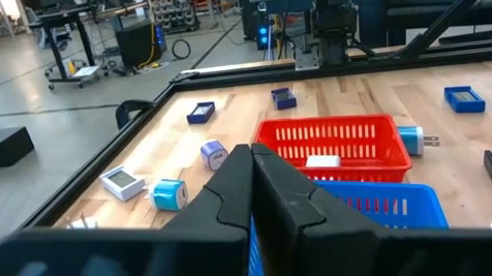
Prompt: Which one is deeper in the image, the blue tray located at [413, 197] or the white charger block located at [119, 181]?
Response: I'd go with the white charger block.

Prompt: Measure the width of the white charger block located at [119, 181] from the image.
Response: Looks like 1.3 inches.

